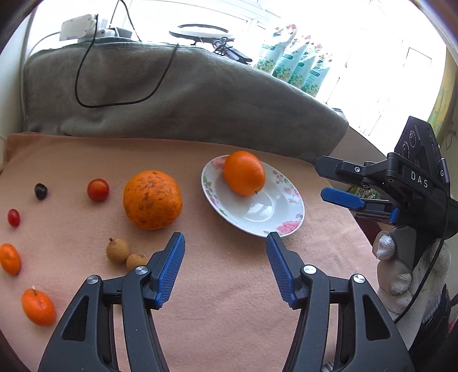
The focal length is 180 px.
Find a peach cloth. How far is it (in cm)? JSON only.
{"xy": [229, 286], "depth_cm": 17.9}
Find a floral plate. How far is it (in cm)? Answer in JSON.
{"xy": [286, 217], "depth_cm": 27.0}
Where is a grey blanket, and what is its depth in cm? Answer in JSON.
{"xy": [186, 97], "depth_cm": 26.2}
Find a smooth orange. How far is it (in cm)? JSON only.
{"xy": [244, 173], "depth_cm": 26.0}
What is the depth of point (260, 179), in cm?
26.6
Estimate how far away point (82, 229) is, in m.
0.160
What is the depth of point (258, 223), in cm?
25.5
